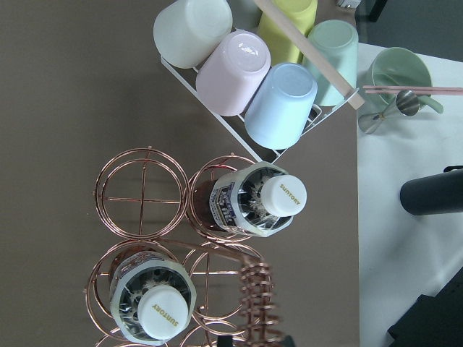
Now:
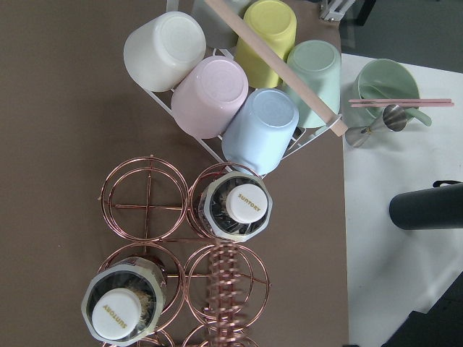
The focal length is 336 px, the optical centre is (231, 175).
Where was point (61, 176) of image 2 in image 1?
[89, 148]
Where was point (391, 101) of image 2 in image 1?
[403, 88]
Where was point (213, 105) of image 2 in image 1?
[237, 77]
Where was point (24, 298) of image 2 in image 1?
[52, 261]
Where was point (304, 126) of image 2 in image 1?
[321, 104]
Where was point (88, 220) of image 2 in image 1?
[113, 190]
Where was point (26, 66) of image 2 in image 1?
[57, 44]
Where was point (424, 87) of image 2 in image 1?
[436, 76]
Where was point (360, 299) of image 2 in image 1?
[370, 281]
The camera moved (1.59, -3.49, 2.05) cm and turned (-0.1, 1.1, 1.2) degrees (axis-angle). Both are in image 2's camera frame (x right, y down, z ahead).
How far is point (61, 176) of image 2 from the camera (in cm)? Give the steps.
In image 1: (89, 148)
Lens distortion: small
Corrected for the turn = (89, 148) rotated by (0.1, -1.1, -1.2) degrees = (81, 150)
Parallax in y = 150 − 176 = -26 px
Pixels from centre = 150 − 175 = -25 px
Depth = (focal length × move down − pixels from centre × move ahead) / parallax = (336 × (-3.49) − (-25) × 2.05) / (-26) = (-1172.64 − (-51.25)) / (-26) = -1121.39 / (-26) = 43.1 cm
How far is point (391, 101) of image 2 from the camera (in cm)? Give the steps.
In image 1: (403, 88)
Lens distortion: small
Corrected for the turn = (403, 88) rotated by (0.1, -1.1, -1.2) degrees = (393, 85)
Parallax in y = 85 − 101 = -16 px
Pixels from centre = 85 − 175 = -90 px
Depth = (focal length × move down − pixels from centre × move ahead) / parallax = (336 × (-3.49) − (-90) × 2.05) / (-16) = (-1172.64 − (-184.5)) / (-16) = -988.14 / (-16) = 61.8 cm
